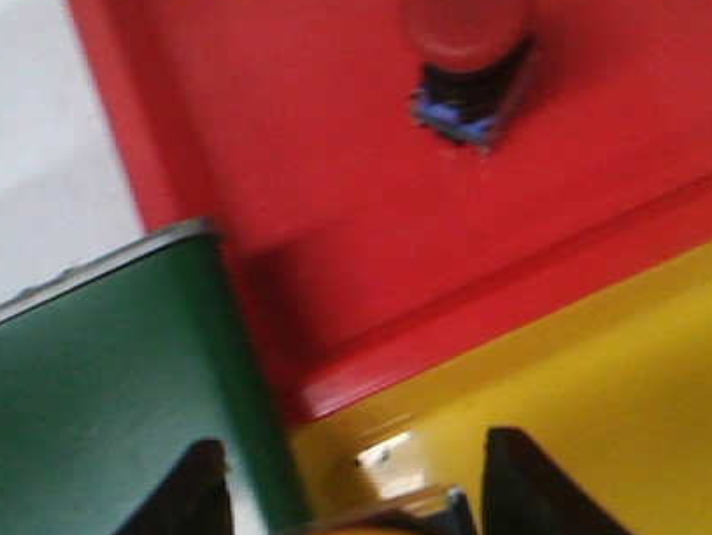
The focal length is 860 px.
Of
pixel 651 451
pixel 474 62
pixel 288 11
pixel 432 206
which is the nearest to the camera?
pixel 474 62

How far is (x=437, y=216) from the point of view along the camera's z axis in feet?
0.97

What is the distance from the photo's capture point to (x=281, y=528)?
224mm

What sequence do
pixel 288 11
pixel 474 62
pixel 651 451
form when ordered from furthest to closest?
pixel 288 11, pixel 651 451, pixel 474 62

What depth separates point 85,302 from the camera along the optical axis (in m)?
0.24

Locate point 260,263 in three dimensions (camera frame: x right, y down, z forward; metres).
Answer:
(-0.034, -0.001, 0.302)

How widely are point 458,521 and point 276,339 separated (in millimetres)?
200

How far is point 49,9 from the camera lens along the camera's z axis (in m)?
0.34

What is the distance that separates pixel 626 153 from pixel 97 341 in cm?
18.2

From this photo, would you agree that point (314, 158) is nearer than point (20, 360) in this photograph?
No

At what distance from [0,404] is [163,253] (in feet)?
0.20

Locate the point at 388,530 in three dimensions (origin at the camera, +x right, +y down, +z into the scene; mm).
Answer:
(3, 26, 86)

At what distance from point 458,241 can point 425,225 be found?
0.042ft

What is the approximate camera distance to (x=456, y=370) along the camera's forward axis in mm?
274

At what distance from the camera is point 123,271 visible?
0.792 ft

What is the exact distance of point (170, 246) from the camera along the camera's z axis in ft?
0.79

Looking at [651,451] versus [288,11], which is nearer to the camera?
[651,451]

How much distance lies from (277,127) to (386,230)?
0.06 meters

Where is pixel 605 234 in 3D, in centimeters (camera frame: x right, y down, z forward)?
(7.8, -1.0, 27.0)

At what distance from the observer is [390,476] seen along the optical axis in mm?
281

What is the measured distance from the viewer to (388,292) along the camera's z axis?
293mm

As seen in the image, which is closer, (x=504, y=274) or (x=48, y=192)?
(x=504, y=274)

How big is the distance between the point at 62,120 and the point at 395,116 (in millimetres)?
130
